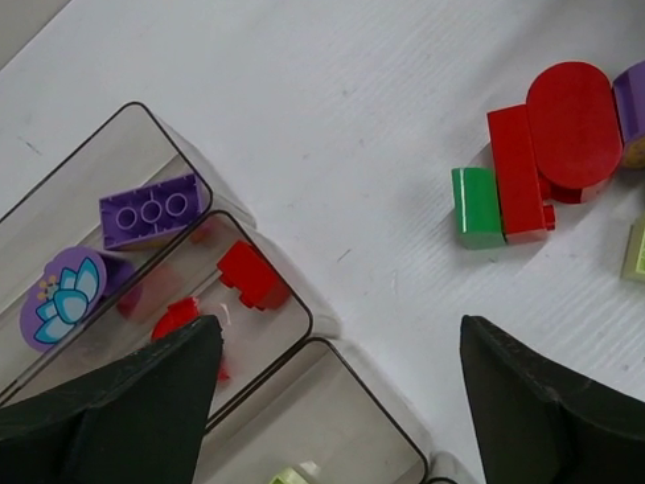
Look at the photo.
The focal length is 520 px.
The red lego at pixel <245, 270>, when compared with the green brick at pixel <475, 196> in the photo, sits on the left.
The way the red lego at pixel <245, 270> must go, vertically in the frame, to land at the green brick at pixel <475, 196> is up.
